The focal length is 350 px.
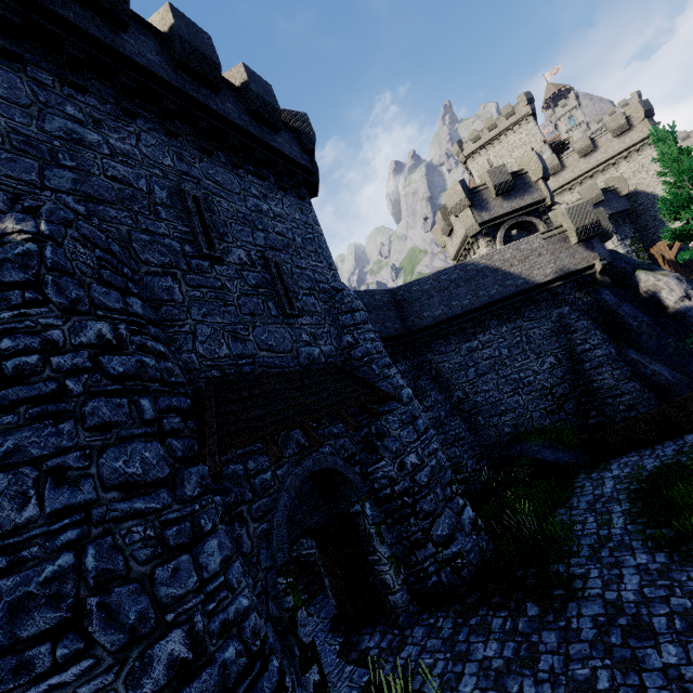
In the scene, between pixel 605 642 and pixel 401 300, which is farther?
pixel 401 300

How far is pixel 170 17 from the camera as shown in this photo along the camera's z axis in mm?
9266

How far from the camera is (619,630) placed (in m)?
5.93

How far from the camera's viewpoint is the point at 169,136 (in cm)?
877

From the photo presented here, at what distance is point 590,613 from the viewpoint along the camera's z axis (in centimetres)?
646

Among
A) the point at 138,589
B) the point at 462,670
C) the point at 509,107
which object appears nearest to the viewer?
the point at 138,589

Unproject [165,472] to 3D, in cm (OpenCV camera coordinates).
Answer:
(-254, 176, 485)

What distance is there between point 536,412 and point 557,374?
2200 millimetres

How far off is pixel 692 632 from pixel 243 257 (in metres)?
11.2

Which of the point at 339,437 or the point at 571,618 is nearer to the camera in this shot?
the point at 571,618

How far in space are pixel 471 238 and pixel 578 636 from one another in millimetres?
22045

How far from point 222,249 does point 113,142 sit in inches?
117

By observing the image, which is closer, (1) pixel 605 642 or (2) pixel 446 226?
(1) pixel 605 642

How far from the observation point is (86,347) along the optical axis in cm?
485

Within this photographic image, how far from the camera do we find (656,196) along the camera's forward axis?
109ft

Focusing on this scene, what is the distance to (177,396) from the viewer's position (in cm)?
589

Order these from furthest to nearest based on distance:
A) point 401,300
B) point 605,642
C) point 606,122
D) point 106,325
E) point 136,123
point 606,122 → point 401,300 → point 136,123 → point 605,642 → point 106,325

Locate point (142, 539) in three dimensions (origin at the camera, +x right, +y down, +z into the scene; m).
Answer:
(-2.46, 2.32, 4.17)

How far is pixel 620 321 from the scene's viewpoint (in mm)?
17000

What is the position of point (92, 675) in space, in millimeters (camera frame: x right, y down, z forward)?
(-2486, 3218, 3393)

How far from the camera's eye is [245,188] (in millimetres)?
10461

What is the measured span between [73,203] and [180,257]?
1.96m

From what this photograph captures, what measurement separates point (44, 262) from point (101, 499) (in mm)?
3425
